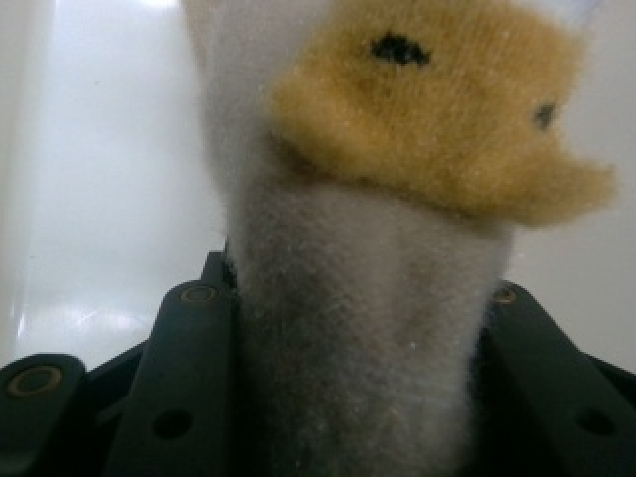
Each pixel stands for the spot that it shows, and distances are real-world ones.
The straight-line distance between the spot at pixel column 175, row 277 and the spot at pixel column 197, row 293 is 9 centimetres.
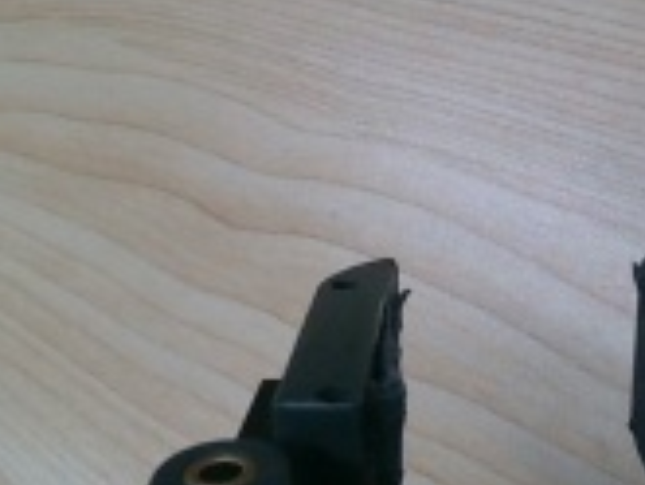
The straight-line distance between the spot at pixel column 568, row 91 and the spot at pixel column 588, row 52 is 1 centimetre.
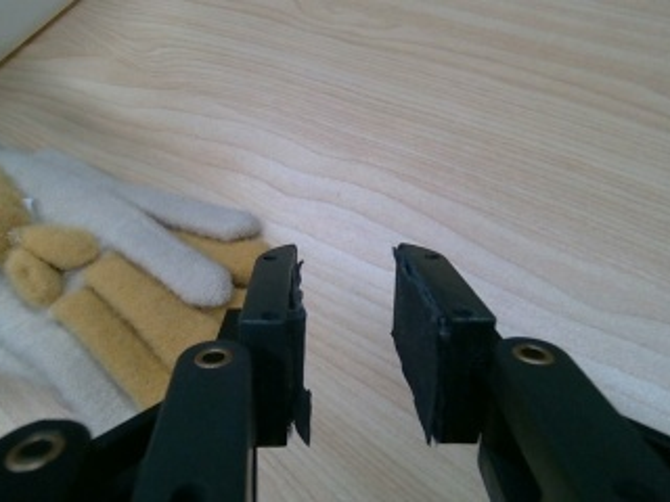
The straight-line distance between the spot at pixel column 80, row 139 and the spot at pixel column 151, row 226 is 12 centimetres.
